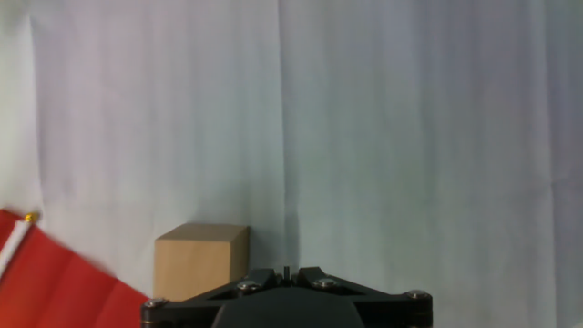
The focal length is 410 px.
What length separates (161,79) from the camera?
0.365 metres

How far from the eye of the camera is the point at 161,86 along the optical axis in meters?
0.366

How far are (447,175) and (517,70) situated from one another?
0.342 ft

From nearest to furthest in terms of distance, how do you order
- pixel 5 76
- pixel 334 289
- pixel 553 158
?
pixel 334 289 → pixel 553 158 → pixel 5 76

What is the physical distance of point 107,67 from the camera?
36.8 centimetres

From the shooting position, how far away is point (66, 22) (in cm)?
36.8

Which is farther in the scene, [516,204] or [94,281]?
[94,281]

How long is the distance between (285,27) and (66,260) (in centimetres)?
28.5

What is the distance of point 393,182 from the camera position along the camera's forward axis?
1.166 feet

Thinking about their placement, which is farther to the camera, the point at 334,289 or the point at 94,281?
the point at 94,281

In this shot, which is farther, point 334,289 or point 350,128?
point 350,128

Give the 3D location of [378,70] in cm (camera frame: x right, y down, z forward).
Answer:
(7.2, -7.7, 35.4)

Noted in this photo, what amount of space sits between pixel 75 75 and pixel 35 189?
0.359ft

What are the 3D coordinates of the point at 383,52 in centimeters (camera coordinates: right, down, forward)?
(7.6, -9.2, 35.3)

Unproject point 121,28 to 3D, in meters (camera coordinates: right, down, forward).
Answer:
(-0.153, -0.116, 0.366)

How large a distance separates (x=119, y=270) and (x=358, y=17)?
30.7 cm

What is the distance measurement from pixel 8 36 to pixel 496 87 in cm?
43.0

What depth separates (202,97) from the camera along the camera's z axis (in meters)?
0.364

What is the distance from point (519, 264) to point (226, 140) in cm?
27.2

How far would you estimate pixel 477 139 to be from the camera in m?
0.349

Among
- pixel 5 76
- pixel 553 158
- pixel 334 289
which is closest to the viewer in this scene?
pixel 334 289

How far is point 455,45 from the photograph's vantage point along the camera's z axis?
34.9 centimetres

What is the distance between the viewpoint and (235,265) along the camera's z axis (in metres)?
0.318
